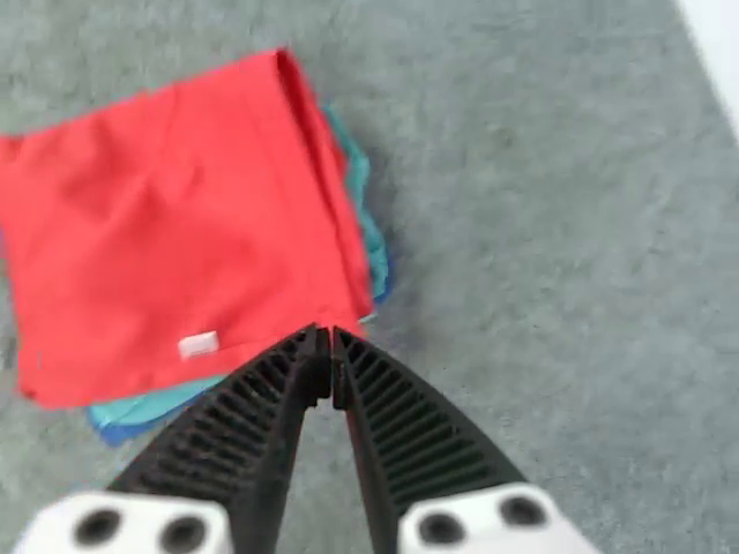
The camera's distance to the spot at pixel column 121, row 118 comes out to 26 cm.
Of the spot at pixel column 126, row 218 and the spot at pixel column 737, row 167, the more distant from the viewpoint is the spot at pixel column 737, row 167.
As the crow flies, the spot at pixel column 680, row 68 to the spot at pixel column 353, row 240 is 29 cm.
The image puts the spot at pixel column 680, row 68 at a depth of 37 cm.
